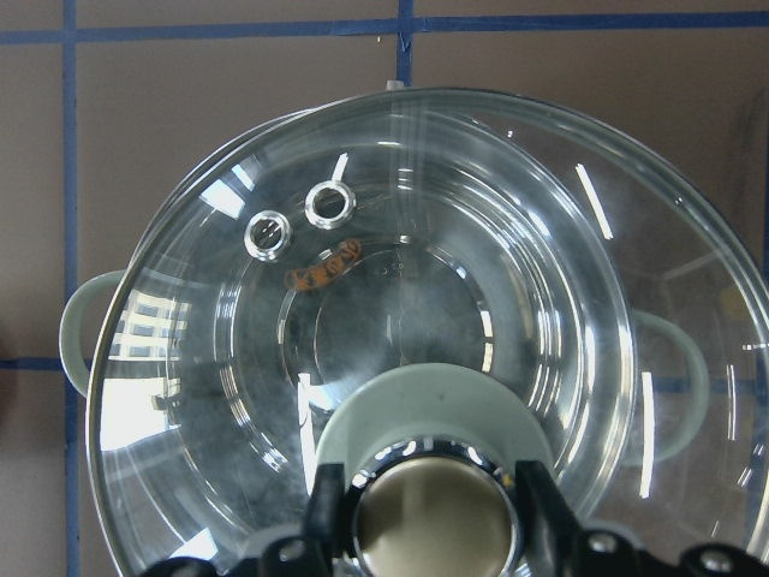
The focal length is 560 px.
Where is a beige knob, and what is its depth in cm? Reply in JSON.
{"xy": [434, 517], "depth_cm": 13.1}
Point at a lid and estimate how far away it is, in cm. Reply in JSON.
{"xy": [207, 397], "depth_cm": 22.5}
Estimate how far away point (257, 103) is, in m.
0.385
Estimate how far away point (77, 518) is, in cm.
40.9
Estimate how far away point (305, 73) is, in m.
0.381
